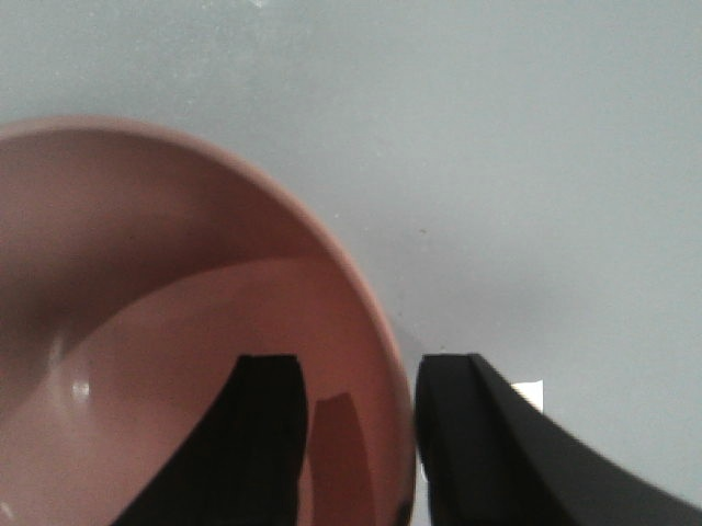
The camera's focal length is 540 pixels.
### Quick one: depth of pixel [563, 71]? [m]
0.171 m

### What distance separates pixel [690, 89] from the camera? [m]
0.170 m

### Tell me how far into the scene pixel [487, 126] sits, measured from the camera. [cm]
17.2 cm

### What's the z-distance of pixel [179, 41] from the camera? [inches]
6.9 in

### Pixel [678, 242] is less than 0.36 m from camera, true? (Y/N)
Y

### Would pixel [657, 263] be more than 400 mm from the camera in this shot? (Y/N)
N

